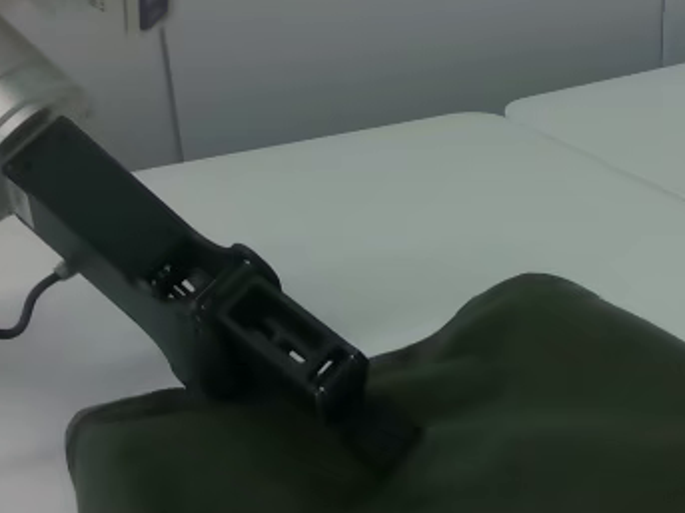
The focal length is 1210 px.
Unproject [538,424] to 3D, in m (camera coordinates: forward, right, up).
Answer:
(0.437, 0.071, -0.061)

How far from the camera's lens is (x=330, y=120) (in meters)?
0.93

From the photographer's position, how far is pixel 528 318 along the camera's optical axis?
1.721 feet

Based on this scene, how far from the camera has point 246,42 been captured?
0.89 meters

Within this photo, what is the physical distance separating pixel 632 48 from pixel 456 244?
1.404 feet

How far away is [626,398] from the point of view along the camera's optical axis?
0.45 m

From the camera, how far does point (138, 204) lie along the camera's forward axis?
438 mm

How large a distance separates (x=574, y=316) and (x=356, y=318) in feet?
0.34

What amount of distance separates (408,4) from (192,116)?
7.24 inches

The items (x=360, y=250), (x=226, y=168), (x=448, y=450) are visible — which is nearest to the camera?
(x=448, y=450)

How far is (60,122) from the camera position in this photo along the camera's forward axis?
442 mm

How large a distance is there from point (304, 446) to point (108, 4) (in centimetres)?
20.8

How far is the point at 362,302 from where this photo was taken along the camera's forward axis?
0.58 metres

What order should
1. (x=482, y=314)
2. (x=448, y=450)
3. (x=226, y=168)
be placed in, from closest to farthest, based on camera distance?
(x=448, y=450)
(x=482, y=314)
(x=226, y=168)

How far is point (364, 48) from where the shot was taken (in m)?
0.92

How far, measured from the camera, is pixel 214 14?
880 mm

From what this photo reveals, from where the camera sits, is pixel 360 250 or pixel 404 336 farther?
pixel 360 250

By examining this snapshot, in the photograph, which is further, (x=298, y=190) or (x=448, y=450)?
(x=298, y=190)

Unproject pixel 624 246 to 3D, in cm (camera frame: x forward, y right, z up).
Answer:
(61.1, 14.4, 0.5)

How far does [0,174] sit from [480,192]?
0.33 meters

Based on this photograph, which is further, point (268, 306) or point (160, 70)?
point (160, 70)

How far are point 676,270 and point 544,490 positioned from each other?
0.21 meters

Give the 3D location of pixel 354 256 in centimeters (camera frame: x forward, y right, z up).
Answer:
(63.3, 0.6, 0.0)
